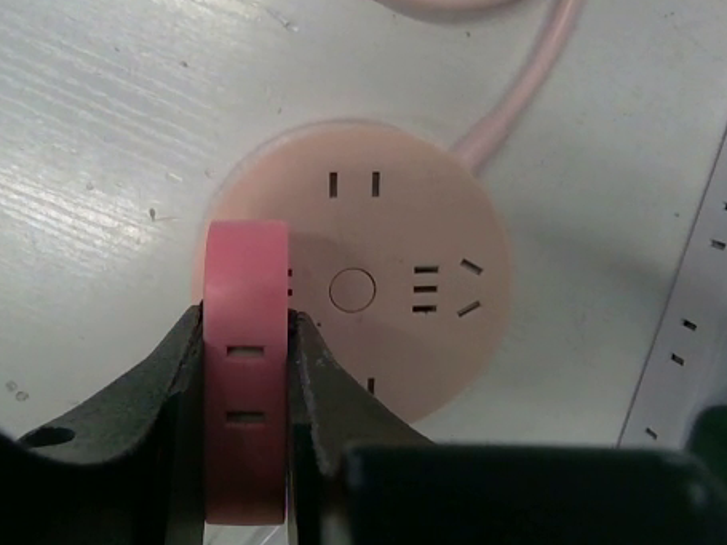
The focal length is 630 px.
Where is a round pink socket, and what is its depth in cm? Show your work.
Position in the image: (408, 229)
Opposite edges: (281, 136), (490, 358)
Apparent span = √((490 - 281)² + (358 - 136)²) = 305 px
Real span ≈ 9.7 cm
Depth = focal length · real span / apparent span = 630 · 9.7 / 305 = 20.0 cm
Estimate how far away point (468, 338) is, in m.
0.20
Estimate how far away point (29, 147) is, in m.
0.21
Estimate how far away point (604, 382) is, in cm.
23.5
